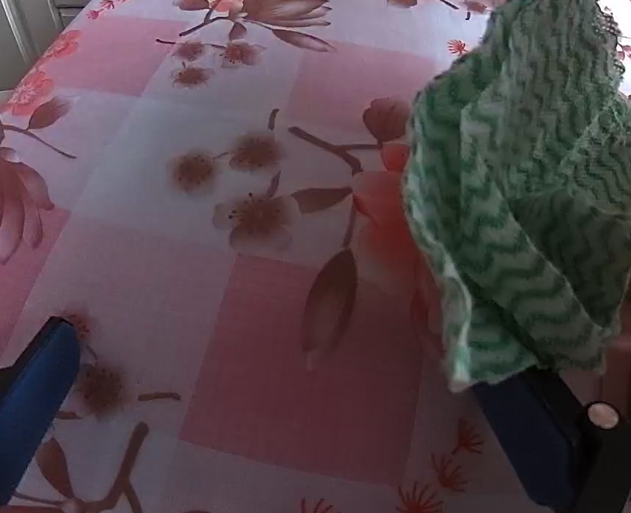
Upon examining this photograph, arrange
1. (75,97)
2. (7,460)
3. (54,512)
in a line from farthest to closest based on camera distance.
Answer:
(75,97)
(54,512)
(7,460)

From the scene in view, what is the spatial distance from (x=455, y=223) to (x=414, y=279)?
0.157 ft

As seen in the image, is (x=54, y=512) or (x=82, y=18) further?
(x=82, y=18)

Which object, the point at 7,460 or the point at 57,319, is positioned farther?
the point at 57,319

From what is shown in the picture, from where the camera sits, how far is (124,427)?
0.104 m

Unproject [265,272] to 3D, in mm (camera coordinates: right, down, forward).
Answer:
(-14, 5, 129)

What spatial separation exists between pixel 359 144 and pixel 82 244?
0.099m

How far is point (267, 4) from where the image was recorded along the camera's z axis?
0.649 feet

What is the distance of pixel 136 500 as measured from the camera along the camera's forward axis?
96 millimetres

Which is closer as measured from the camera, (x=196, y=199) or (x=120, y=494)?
(x=120, y=494)

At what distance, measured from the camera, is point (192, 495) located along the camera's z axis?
9.8cm

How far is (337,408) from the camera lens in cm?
11.3

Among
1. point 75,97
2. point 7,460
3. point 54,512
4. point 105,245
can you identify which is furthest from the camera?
point 75,97

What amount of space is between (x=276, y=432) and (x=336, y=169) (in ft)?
0.280

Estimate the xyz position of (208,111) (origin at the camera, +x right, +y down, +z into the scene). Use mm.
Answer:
(-39, -53, 158)

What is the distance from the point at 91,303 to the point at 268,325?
5.1 centimetres

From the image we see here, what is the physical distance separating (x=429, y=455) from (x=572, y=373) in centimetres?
5.1

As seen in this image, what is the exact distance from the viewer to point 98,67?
0.168 meters

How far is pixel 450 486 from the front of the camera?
0.341 feet

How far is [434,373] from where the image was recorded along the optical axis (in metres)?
0.119

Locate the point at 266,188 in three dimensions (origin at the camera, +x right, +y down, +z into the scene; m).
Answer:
(-0.016, -0.022, 0.143)

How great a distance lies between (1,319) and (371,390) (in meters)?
0.109

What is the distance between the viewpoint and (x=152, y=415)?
0.107 m
